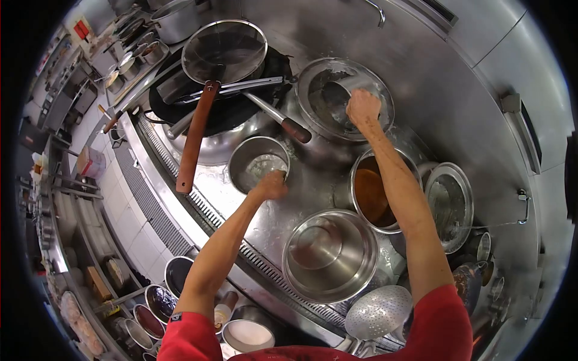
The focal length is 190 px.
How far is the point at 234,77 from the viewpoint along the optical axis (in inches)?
19.78

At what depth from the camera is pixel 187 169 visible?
1.232 ft

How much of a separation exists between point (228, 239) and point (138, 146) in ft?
1.979

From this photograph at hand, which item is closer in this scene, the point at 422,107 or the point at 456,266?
the point at 456,266

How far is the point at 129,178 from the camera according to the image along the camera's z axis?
1.166 m

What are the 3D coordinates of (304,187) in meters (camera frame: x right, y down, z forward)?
(0.023, 0.036, 0.622)

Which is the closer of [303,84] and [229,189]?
[303,84]

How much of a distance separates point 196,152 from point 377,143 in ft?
1.345

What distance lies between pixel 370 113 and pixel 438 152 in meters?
0.475

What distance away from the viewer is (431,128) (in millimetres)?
583

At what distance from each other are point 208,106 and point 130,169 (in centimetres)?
146.4

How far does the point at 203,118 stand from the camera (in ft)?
1.377

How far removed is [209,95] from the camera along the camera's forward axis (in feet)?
1.461

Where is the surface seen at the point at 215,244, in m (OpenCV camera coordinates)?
(-0.153, 0.126, 0.303)

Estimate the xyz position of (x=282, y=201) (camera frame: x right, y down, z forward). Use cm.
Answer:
(-5.2, 8.0, 61.0)

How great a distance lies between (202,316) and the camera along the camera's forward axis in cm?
18.4

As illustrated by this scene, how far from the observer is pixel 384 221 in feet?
1.758

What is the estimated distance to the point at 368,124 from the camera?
376 millimetres

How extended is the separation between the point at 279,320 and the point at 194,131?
1.983ft

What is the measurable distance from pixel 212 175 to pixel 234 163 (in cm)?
15.0
